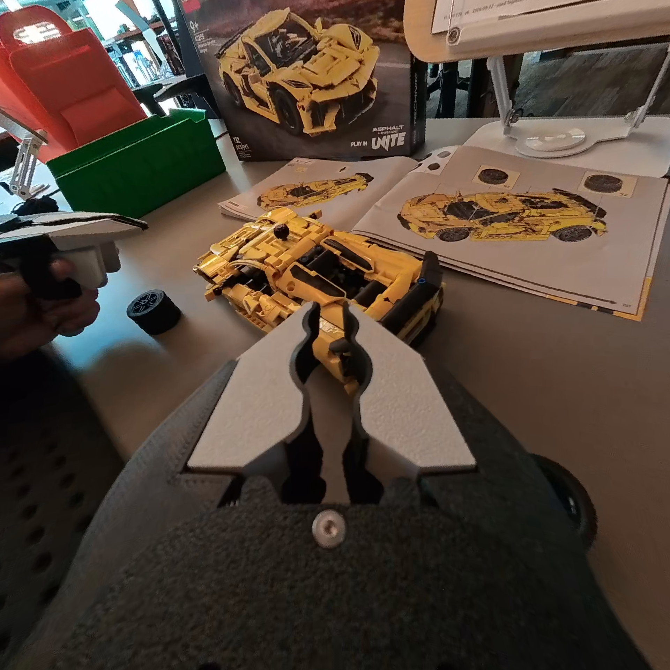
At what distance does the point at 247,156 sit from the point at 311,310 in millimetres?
619

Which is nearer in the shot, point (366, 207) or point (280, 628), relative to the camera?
point (280, 628)

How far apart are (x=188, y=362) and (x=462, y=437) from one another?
10.49 inches

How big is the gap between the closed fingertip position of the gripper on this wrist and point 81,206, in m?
0.568

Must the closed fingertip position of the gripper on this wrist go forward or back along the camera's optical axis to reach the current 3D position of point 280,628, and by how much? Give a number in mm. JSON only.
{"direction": "back", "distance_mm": 113}

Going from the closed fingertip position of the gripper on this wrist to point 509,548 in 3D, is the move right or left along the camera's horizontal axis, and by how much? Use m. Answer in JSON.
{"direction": "right", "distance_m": 0.030}

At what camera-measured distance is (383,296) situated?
19.8cm

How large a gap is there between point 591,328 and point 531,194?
0.584ft

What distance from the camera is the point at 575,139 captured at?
13.56 inches

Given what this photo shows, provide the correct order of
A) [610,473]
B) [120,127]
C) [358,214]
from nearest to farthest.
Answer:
[610,473], [358,214], [120,127]

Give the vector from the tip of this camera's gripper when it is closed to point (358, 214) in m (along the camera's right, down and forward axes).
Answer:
(0.030, -0.134, 0.195)

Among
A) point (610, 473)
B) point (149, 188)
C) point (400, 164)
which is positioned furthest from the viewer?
point (149, 188)

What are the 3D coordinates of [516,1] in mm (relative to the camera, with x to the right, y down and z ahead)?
(162, -297, 250)

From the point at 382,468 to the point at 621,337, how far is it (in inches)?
8.85

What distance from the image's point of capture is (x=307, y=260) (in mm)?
222

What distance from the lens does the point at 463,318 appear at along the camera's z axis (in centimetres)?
23.2

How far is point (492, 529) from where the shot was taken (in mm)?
53

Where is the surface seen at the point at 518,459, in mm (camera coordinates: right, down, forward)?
(42, 29, 65)

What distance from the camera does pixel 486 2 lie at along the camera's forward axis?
264 mm

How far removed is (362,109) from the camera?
424 millimetres

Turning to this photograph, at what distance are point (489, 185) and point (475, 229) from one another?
0.252 ft

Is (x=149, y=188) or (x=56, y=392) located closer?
(x=56, y=392)

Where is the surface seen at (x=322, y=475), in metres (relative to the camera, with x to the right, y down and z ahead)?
(-0.008, 0.091, 0.182)

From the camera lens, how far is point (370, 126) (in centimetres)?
43.6

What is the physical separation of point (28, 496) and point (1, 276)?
188mm

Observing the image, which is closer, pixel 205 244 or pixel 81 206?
pixel 205 244

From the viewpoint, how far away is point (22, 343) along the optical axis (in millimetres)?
282
